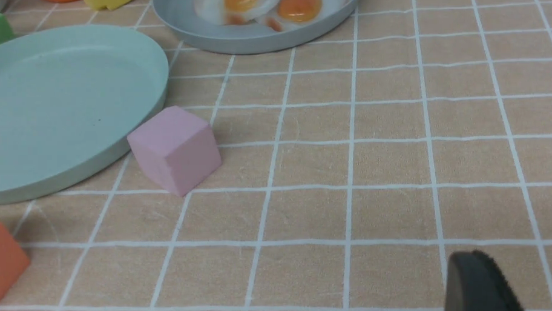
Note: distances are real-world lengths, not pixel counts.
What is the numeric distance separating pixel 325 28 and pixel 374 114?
109 millimetres

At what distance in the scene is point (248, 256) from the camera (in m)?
0.291

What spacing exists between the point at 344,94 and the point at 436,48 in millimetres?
84

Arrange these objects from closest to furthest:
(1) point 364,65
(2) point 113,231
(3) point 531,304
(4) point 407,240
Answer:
(3) point 531,304 → (4) point 407,240 → (2) point 113,231 → (1) point 364,65

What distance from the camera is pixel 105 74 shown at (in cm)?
43.9

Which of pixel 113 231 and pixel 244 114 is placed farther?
pixel 244 114

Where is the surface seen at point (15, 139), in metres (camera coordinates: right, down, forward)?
(-0.181, -0.011, 0.397)

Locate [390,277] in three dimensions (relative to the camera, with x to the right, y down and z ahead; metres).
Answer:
(0.056, 0.060, 0.266)

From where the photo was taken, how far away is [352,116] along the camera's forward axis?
363 mm

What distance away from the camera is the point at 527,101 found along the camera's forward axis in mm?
345

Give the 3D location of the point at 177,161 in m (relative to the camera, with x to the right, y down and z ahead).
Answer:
(-0.056, 0.003, 0.316)

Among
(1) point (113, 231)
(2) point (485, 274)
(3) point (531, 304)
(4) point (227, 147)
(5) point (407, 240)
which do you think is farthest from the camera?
(4) point (227, 147)

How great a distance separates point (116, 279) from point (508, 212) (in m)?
0.209

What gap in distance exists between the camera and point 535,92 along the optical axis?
34.9 centimetres

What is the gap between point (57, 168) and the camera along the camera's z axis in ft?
1.199

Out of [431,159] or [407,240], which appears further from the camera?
[431,159]

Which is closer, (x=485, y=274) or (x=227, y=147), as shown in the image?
(x=485, y=274)

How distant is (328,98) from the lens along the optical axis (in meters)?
0.381

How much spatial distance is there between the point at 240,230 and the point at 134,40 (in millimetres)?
212

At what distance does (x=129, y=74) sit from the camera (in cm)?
43.4

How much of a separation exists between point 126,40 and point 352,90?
0.191 m

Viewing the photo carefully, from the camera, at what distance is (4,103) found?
1.417 feet

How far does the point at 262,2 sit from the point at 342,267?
0.270 m
